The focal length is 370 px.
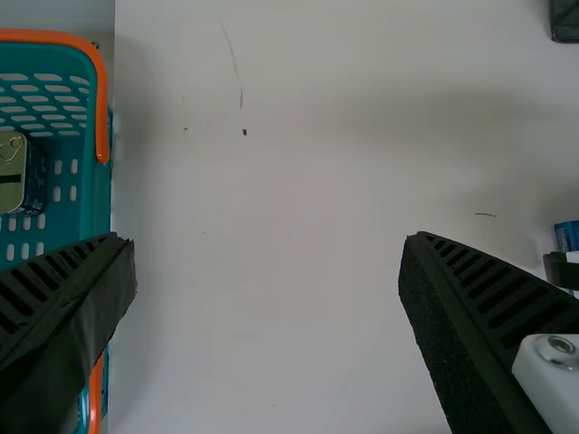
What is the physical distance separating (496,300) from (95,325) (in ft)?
0.306

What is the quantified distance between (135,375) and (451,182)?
351 mm

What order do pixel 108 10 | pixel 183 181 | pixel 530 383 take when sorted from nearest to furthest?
pixel 530 383
pixel 183 181
pixel 108 10

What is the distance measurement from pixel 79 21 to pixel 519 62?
1.818 feet

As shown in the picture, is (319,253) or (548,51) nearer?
(319,253)

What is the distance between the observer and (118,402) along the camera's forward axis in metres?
0.320

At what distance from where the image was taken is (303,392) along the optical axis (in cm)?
33.1

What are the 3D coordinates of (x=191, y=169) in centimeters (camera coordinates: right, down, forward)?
(-9.5, -4.7, 35.9)

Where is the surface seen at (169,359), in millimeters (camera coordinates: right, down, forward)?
(-106, 127, 328)

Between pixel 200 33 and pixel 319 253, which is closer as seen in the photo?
pixel 319 253

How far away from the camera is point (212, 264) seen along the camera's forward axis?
1.131 feet

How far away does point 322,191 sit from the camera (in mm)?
363

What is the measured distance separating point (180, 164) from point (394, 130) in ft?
0.719

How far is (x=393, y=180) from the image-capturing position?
370 millimetres

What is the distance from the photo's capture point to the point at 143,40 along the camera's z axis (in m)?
0.378

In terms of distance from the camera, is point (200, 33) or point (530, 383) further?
point (200, 33)

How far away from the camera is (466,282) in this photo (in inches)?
3.52

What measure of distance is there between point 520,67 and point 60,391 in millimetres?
491

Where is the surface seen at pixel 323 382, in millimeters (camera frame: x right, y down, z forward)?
(31, 149, 333)

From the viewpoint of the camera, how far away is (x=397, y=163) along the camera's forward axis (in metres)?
0.374

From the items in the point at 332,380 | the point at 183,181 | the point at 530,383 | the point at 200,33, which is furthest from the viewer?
the point at 200,33

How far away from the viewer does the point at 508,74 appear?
0.400m
